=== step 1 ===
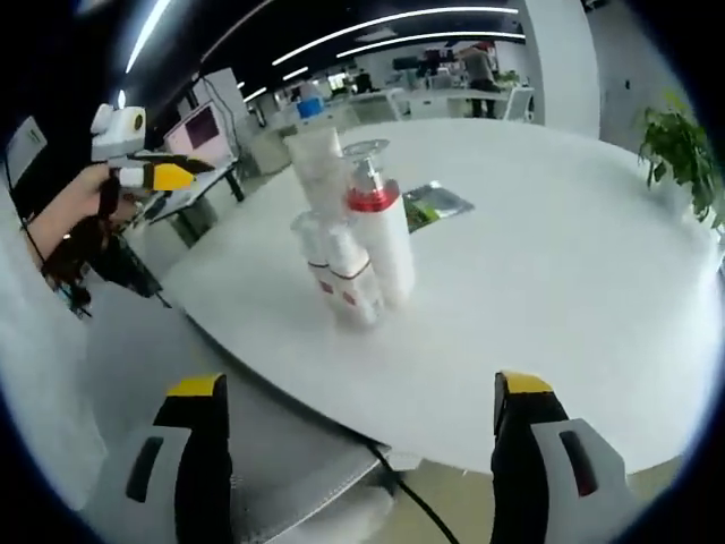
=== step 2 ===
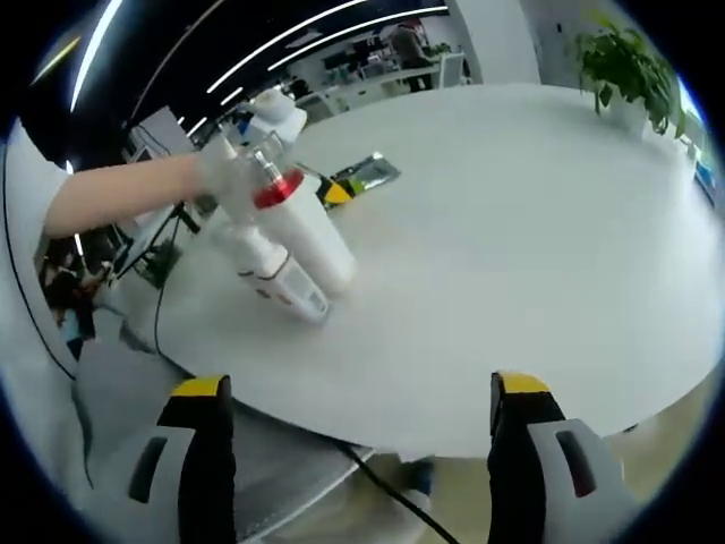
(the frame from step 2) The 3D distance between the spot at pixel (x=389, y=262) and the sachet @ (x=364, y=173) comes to 225 millimetres.
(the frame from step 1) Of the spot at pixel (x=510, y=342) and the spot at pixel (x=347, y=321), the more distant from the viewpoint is the spot at pixel (x=347, y=321).
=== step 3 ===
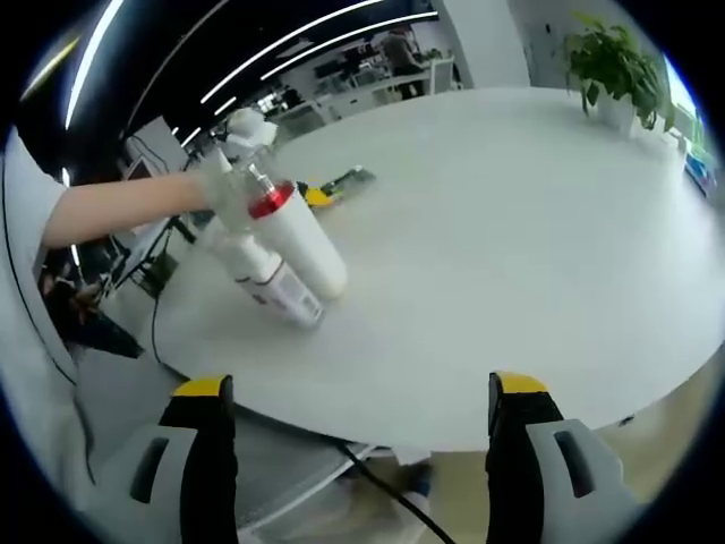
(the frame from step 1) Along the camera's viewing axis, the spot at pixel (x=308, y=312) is 289 millimetres out.
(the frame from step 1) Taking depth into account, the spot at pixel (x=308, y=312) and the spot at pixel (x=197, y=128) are 802 millimetres apart.
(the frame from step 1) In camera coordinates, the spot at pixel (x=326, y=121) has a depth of 2441 millimetres.
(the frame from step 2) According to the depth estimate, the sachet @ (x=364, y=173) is 403 millimetres from the camera.
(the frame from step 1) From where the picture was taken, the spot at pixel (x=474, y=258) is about 276 millimetres away.
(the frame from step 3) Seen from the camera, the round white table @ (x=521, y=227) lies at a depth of 218 millimetres.
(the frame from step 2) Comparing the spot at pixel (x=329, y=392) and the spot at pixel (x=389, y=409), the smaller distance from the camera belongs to the spot at pixel (x=389, y=409).
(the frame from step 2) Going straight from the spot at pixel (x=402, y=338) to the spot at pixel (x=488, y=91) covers 945 millimetres.
